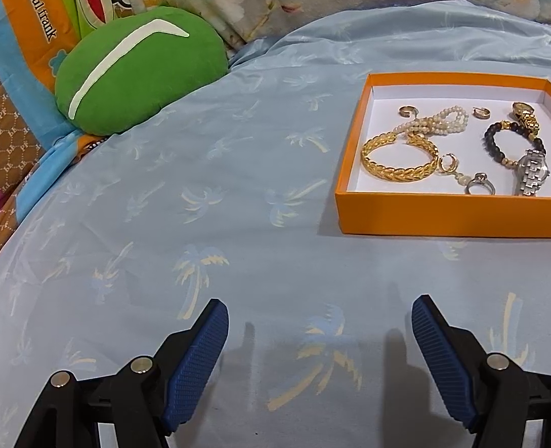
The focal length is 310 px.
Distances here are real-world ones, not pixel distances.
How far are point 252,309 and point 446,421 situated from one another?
112 millimetres

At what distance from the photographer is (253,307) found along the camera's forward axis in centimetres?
16.5

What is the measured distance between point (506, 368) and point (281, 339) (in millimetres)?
107

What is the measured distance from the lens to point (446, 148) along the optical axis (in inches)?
8.56

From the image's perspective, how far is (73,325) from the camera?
19.6 cm

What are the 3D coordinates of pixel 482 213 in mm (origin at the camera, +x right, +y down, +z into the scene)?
(108, -5, 138)

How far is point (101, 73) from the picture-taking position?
0.462 metres

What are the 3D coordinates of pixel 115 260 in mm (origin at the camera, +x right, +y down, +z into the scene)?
(-134, 30, 234)

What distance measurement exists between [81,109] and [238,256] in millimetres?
489

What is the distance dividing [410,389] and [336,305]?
57mm

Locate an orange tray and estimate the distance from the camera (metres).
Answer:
(484, 220), 0.140 metres

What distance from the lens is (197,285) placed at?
18.9cm

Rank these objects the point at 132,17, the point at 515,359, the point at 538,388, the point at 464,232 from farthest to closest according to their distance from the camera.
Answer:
the point at 132,17
the point at 464,232
the point at 515,359
the point at 538,388

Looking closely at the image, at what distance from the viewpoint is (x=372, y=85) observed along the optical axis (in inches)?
11.84

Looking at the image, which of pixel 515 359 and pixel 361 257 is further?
pixel 361 257

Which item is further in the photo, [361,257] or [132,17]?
[132,17]

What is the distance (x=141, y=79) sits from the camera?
482 millimetres

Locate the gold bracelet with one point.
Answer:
[396, 160]

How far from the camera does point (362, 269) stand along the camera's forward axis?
0.161 meters
